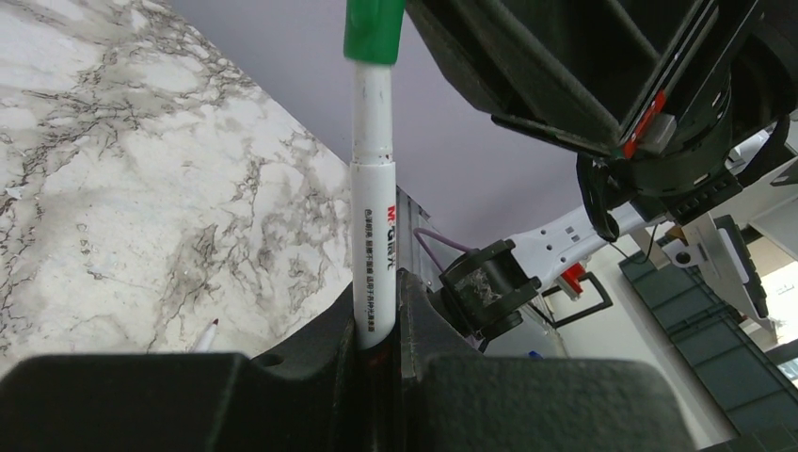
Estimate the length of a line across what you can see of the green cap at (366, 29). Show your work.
Real size ≈ 1.0 cm
Endpoints: (346, 28), (399, 32)
Size in the image = √((399 - 346)² + (32 - 28)²) = 53 px
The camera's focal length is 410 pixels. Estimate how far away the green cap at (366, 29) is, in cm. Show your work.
Distance from the camera = focal length × real size / size in the image = 410 × 1.0 / 53 = 7.7 cm
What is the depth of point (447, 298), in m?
0.447
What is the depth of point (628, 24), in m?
0.100
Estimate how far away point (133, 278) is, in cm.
26.3
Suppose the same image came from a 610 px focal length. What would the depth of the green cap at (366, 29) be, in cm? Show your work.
Distance from the camera = focal length × real size / size in the image = 610 × 1.0 / 53 = 11.5 cm
